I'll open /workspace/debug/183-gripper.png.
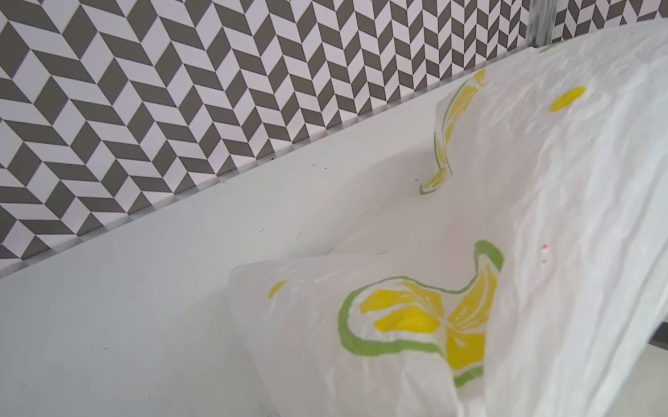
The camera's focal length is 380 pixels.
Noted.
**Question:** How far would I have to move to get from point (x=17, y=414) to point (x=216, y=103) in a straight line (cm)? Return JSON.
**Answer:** {"answer_cm": 31.5}

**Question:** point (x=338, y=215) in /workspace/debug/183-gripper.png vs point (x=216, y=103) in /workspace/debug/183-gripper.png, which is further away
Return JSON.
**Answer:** {"answer": "point (x=216, y=103) in /workspace/debug/183-gripper.png"}

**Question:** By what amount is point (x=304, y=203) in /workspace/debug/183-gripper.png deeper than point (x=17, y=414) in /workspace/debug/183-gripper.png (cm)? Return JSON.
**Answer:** {"answer_cm": 9.9}

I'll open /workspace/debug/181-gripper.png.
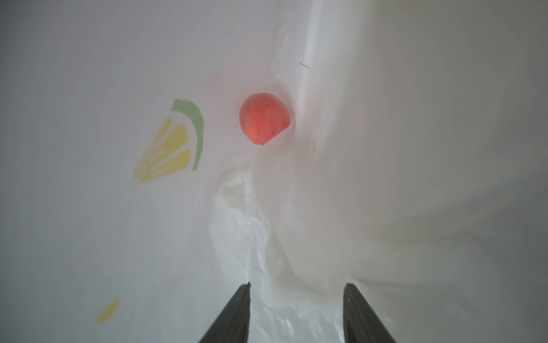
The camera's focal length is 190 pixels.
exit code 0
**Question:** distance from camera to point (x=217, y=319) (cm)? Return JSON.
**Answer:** {"answer_cm": 6.7}

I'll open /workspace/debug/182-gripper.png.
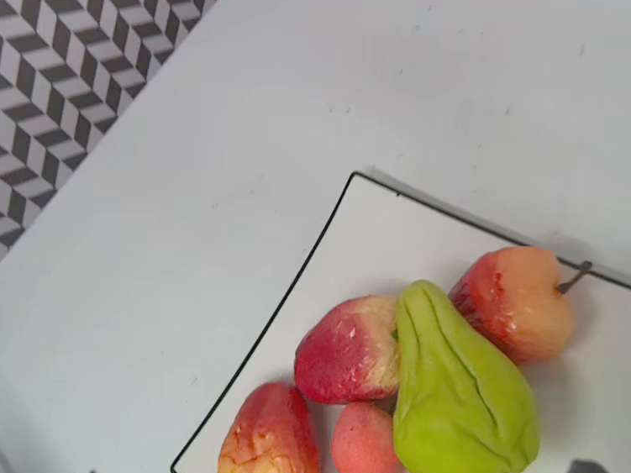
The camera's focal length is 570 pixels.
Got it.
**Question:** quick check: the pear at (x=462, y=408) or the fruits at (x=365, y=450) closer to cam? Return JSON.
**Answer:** {"answer": "pear"}

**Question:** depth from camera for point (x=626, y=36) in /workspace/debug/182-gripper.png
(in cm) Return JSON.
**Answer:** {"answer_cm": 38.2}

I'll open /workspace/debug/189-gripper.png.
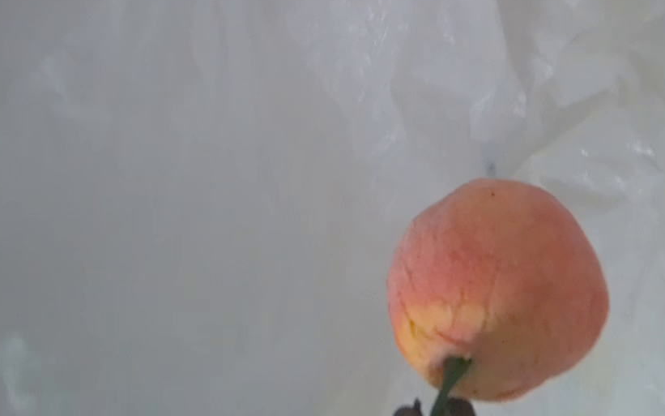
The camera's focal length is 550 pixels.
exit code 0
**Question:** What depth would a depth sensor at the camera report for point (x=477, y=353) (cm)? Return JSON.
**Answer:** {"answer_cm": 9.7}

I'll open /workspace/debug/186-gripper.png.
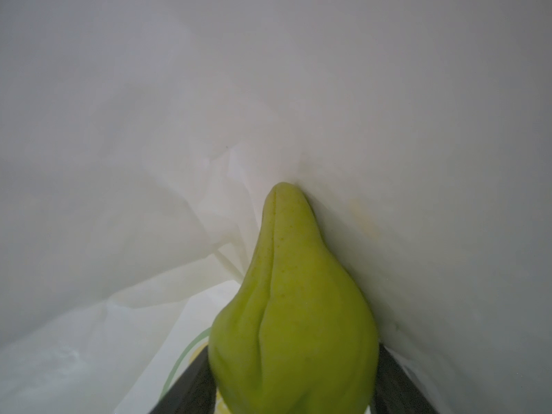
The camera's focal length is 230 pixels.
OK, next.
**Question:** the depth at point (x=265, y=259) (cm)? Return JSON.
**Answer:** {"answer_cm": 8.1}

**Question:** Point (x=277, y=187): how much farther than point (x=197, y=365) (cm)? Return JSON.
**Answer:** {"answer_cm": 2.3}

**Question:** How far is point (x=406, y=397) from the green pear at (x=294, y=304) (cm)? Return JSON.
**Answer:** {"answer_cm": 3.7}

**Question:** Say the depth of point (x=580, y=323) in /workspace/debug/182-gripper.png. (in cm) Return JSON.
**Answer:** {"answer_cm": 32.0}

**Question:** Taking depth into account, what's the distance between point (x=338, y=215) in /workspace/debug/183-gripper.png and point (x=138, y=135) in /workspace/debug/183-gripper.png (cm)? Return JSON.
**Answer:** {"answer_cm": 21.7}

